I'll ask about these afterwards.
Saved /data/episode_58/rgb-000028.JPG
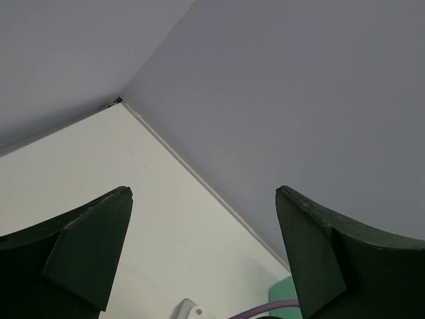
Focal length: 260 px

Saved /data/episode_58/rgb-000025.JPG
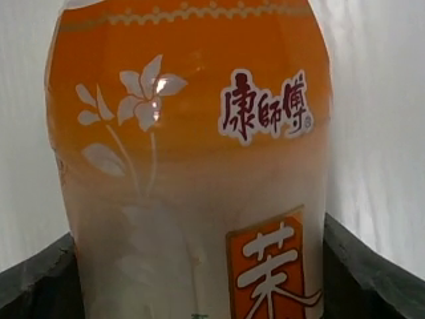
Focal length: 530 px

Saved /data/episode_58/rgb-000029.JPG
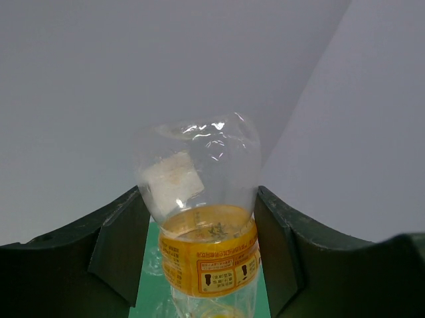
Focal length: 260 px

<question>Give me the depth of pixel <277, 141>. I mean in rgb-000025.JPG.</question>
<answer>0.098m.</answer>
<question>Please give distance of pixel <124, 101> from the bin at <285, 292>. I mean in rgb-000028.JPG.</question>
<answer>0.731m.</answer>
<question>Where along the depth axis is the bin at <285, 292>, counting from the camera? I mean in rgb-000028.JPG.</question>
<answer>0.697m.</answer>
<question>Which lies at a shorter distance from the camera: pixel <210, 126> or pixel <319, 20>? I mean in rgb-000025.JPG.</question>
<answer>Pixel <210, 126>.</answer>
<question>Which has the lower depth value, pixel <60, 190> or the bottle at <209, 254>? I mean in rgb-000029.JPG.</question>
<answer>The bottle at <209, 254>.</answer>
